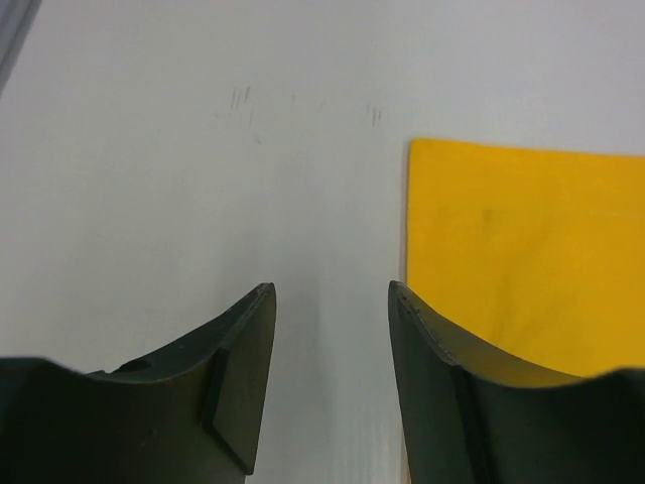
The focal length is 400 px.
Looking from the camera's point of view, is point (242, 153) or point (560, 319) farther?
point (242, 153)

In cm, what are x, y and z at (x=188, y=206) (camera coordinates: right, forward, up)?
(-8.3, 23.6, 2.2)

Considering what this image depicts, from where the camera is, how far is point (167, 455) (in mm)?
62

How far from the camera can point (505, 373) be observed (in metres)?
0.067

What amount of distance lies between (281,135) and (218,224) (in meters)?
0.072

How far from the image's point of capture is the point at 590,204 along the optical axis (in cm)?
23.6

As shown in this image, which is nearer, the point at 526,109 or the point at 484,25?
the point at 526,109

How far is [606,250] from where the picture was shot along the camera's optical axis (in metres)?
0.225

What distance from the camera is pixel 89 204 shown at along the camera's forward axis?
0.779 ft

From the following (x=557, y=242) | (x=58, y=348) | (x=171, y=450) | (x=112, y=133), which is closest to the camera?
(x=171, y=450)

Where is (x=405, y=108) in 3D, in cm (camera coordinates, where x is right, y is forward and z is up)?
(5.2, 26.4, 9.0)

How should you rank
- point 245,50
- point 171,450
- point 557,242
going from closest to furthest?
point 171,450
point 557,242
point 245,50

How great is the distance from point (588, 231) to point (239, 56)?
25.6cm

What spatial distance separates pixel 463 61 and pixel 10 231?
315 millimetres

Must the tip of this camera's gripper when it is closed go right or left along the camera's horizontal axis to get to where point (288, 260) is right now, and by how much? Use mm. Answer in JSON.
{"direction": "left", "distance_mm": 23}

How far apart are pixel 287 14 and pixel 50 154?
7.65 inches

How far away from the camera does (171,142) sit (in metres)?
0.254

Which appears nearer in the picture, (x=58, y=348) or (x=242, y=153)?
(x=58, y=348)

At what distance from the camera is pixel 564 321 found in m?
0.210

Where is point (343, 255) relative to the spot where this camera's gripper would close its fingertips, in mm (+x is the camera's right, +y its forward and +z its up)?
(8, 75, 12)

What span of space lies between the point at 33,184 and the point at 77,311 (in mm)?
93

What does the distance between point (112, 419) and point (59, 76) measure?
313 mm

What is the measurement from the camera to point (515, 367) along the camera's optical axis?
71mm

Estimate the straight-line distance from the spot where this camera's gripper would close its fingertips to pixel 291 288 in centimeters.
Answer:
7.2

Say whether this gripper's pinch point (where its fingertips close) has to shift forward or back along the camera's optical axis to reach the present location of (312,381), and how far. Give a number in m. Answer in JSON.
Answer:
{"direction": "forward", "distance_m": 0.050}

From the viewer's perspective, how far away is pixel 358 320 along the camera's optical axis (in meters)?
0.211

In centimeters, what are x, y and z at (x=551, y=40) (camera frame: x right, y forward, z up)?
(16.5, 28.7, 14.9)
